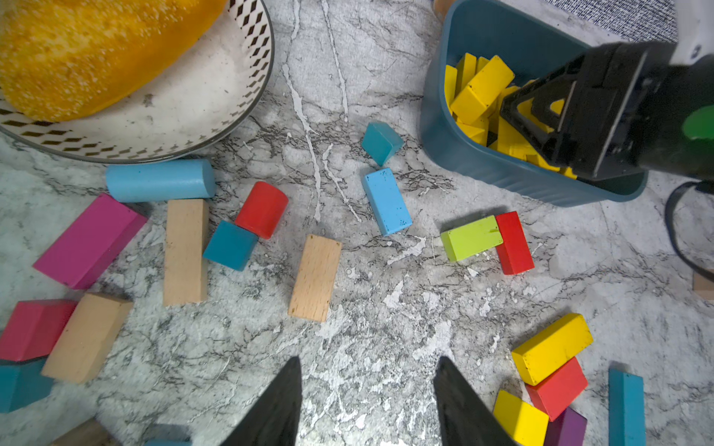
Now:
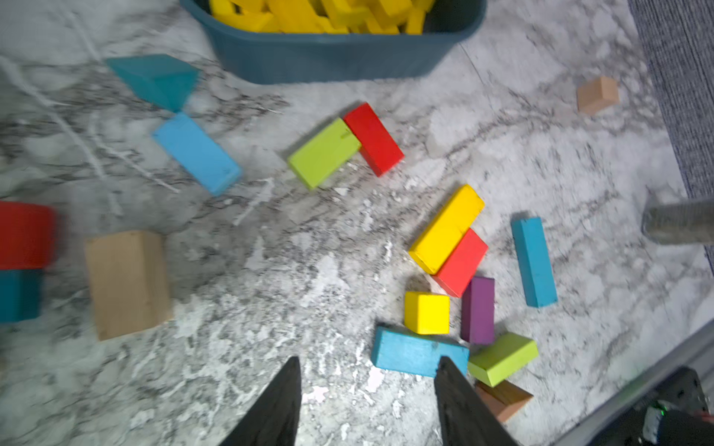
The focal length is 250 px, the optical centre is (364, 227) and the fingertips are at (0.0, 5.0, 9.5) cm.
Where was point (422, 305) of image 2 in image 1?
[524, 413]
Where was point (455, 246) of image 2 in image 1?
[558, 368]
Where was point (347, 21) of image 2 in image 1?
[525, 151]
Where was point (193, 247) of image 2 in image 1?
[354, 267]
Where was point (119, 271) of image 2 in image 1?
[320, 268]
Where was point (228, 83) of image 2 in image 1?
[418, 157]
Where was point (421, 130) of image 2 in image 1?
[548, 249]
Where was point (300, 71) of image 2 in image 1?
[480, 172]
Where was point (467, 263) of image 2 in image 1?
[565, 390]
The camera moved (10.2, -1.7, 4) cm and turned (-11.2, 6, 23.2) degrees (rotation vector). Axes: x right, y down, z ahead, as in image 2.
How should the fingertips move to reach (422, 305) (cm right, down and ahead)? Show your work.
Match in image 1: (524, 413)
Lens distortion: small
Without the rotation = (524, 413) rotated by (11.2, -6, -23.2) degrees = (519, 279)
Shift in x = 519 - 422 = 97 px
Pixels from centre = 519 - 364 = 155 px
Depth = (focal length * move right - pixels from centre * move ahead) / shift = (250 * 10.2 - 155 * 4) / 97 = (2550 - 620) / 97 = 1930 / 97 = 19.9 cm
Right of the camera ~ 4.6 cm
Down from the camera ~ 5.8 cm
From the fingertips = (right, down, depth) - fingertips = (4.6, 5.8, 19.9) - (0.0, 5.0, 9.5) = (4.6, 0.8, 10.4) cm
Between the fingers? no
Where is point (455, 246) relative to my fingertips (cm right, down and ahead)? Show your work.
Match in image 1: (558, 368)
Lens distortion: small
Without the rotation = (558, 368) rotated by (11.2, -6, -23.2) degrees = (536, 233)
Shift in x = 536 - 455 = 81 px
Pixels from centre = 536 - 364 = 172 px
Depth = (focal length * move right - pixels from centre * move ahead) / shift = (250 * 10.2 - 172 * 4) / 81 = (2550 - 688) / 81 = 1862 / 81 = 23.0 cm
Right of the camera ~ 8.4 cm
Down from the camera ~ 1.6 cm
From the fingertips = (right, down, depth) - fingertips = (8.4, 1.6, 23.0) - (0.0, 5.0, 9.5) = (8.4, -3.4, 13.5) cm
Between the fingers? no
